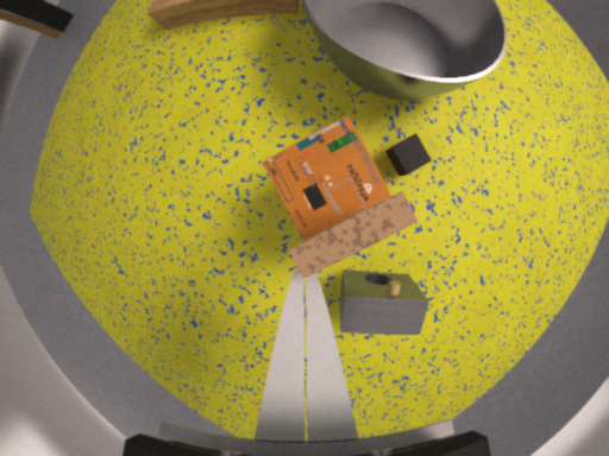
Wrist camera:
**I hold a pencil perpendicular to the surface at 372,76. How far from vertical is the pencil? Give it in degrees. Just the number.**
84

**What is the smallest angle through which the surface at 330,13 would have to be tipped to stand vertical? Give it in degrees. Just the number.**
18

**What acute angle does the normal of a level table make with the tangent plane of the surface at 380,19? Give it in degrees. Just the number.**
90

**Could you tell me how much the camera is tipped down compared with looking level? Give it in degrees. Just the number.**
78

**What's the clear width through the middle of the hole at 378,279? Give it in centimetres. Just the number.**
3.1

